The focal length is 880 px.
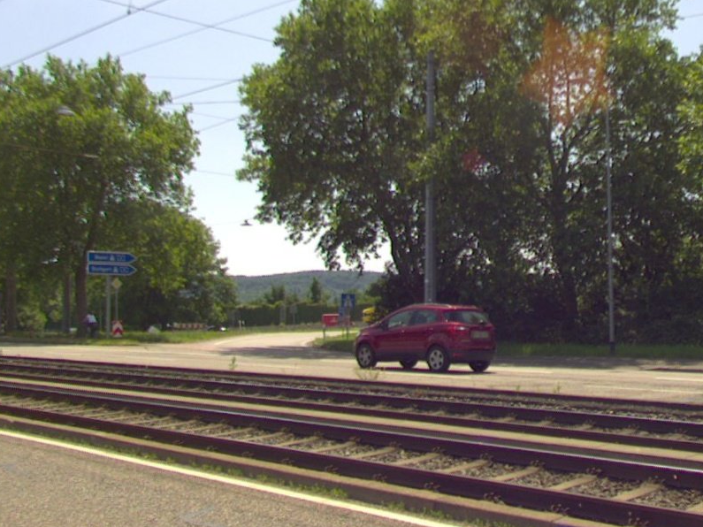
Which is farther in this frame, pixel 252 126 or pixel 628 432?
pixel 252 126

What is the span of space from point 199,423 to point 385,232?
3144 cm

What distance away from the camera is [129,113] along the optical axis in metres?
55.7

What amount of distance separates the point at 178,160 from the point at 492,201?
30978mm

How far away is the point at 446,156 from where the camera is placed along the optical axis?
32.6 metres

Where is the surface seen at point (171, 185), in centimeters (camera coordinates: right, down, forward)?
(-1082, -463, 5639)

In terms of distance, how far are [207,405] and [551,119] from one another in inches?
822

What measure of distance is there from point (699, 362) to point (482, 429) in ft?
54.5

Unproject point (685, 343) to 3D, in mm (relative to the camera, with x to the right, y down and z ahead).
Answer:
(11495, 2663, 29068)

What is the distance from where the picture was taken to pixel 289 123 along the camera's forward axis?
40239 millimetres

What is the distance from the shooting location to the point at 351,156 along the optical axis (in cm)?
4216

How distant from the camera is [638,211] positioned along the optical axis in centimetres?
3101

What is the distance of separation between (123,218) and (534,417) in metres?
43.8

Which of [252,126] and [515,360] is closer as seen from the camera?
[515,360]

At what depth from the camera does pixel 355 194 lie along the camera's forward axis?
47.7 meters

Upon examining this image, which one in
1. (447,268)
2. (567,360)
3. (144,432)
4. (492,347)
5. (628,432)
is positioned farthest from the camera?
(447,268)

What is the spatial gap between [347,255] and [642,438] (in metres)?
34.7

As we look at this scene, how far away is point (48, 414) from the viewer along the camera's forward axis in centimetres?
1541

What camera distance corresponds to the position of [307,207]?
4882 centimetres

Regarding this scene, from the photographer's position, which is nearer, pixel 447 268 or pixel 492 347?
pixel 492 347

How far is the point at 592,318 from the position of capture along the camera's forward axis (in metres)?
34.1

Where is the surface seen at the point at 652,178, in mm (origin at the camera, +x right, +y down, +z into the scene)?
(11723, -3252, 33251)

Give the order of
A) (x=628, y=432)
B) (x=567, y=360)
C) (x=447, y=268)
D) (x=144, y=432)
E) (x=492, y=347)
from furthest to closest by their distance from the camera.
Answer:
(x=447, y=268)
(x=567, y=360)
(x=492, y=347)
(x=144, y=432)
(x=628, y=432)
